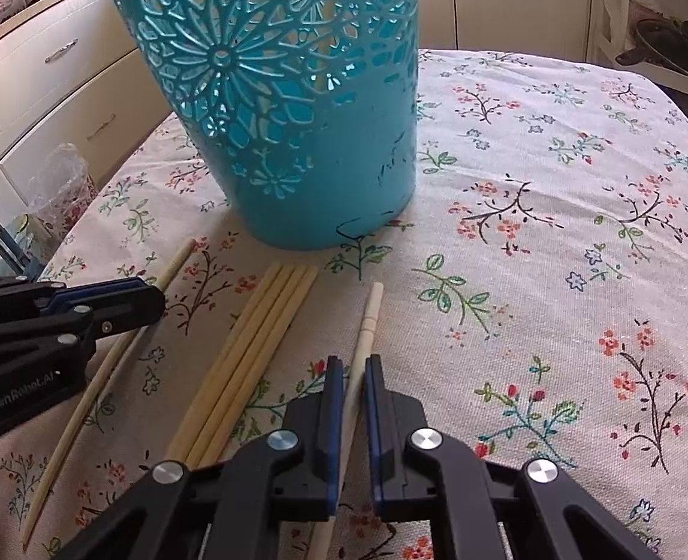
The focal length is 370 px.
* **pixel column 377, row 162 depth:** 14.4 centimetres.
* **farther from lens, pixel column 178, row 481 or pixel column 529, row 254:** Pixel column 529, row 254.
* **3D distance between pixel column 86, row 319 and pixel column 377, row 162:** 13.0 centimetres.
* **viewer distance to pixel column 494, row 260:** 15.0 centimetres.
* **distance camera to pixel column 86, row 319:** 11.3 centimetres.
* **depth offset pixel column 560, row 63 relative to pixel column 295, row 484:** 19.5 centimetres.
